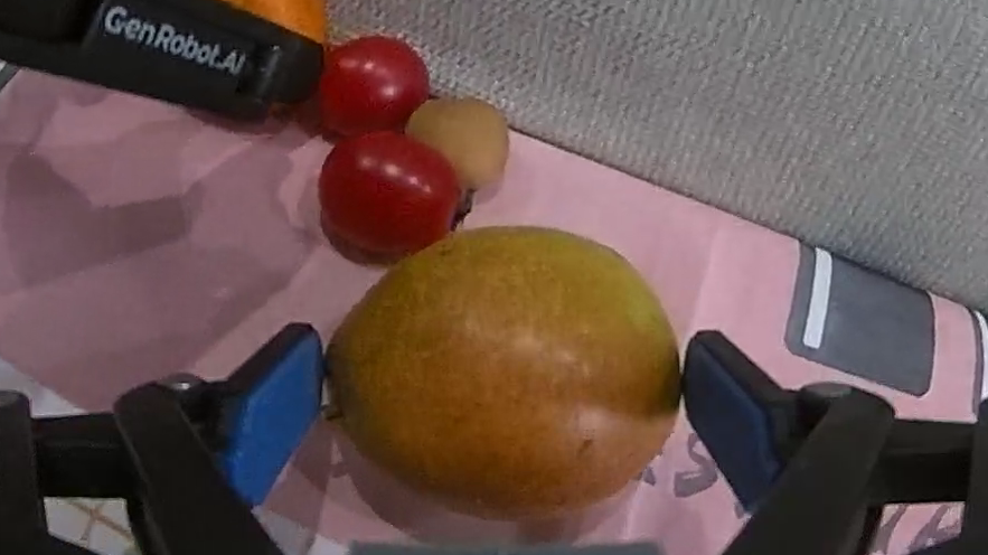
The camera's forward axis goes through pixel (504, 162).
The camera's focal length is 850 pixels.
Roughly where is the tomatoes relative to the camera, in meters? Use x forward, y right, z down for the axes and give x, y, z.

[0.232, -0.036, -0.020]

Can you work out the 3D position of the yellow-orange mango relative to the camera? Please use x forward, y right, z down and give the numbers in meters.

[0.122, 0.000, 0.032]

